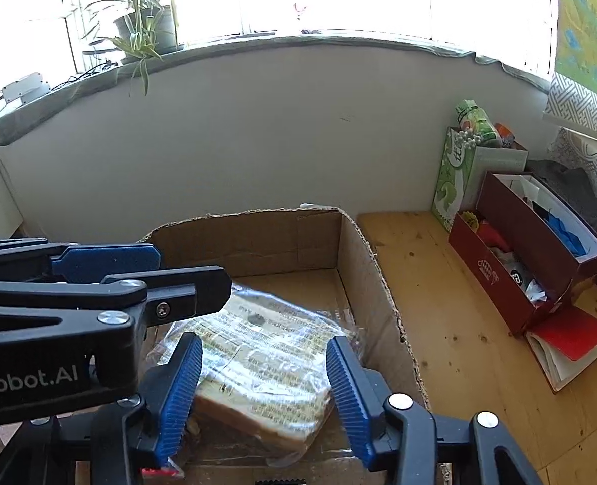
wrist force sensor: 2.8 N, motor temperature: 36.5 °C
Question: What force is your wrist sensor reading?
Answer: My wrist force sensor reads 2.8 N.

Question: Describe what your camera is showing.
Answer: My gripper with blue-padded fingers is over an open cardboard box holding what looks like sliced bread in a clear plastic bag, with other boxes on a wooden surface to the right and a plant on the windowsill.

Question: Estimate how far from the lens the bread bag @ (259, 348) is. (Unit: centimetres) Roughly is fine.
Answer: 17 centimeters

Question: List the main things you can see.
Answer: cardboard box, wrapped bread, gripper fingers, red box, potted plant

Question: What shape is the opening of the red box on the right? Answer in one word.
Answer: Rectangular

